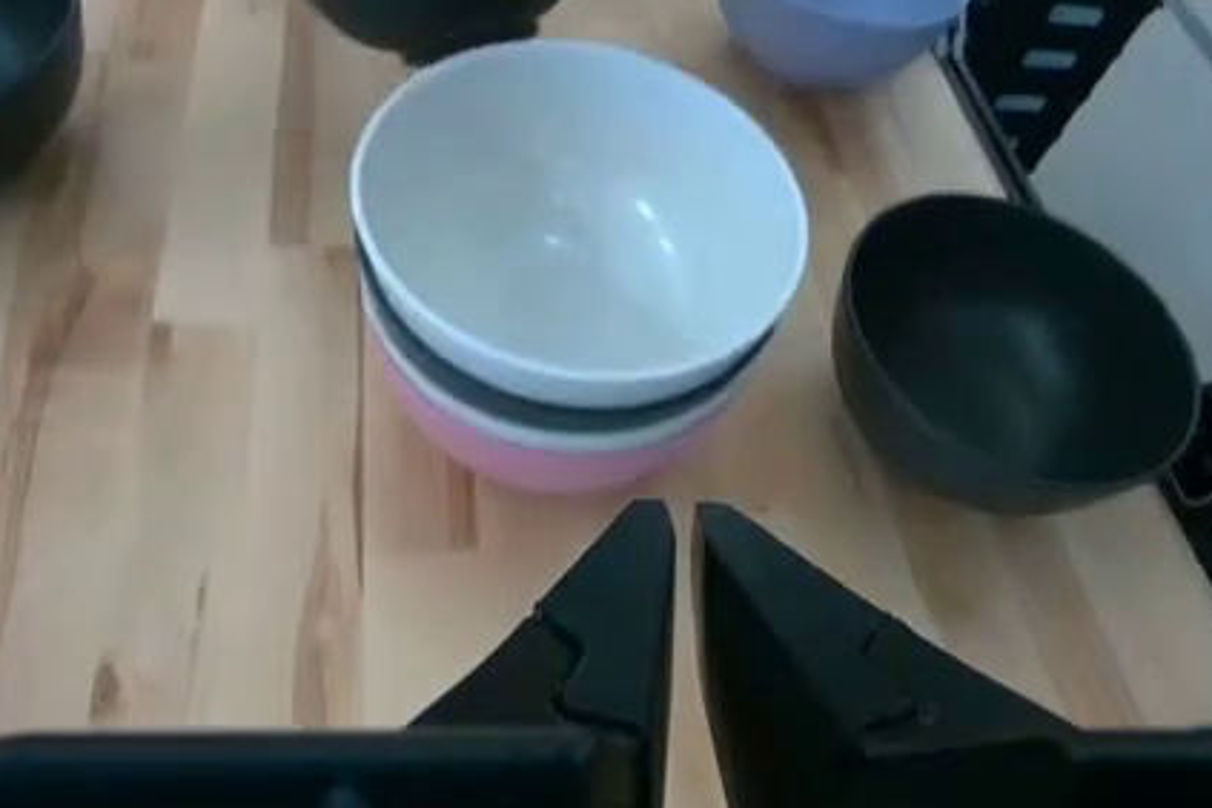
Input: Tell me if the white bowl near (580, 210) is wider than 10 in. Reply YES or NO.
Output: NO.
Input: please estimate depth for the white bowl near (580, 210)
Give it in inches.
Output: 14.4
